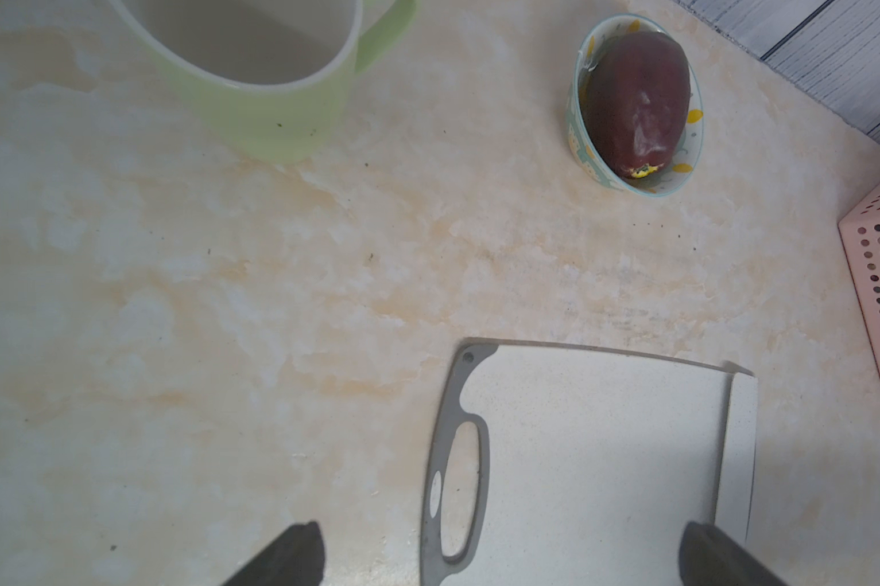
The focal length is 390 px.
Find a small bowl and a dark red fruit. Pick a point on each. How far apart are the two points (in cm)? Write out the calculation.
Small bowl: at (666, 180), depth: about 29.4 cm
Dark red fruit: at (639, 82), depth: about 25.2 cm
Gap in the image plane: about 6.0 cm
Depth gap = 29.4 - 25.2 = 4.2 cm
Total distance = sqrt(gap in the image plane^2 + depth gap^2) = sqrt(6.0^2 + 4.2^2) = 7.3 cm
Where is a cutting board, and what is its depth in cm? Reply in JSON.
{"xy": [616, 441], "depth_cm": 33.0}
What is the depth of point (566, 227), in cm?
31.2
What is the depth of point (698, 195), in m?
0.375
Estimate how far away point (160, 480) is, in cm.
20.4
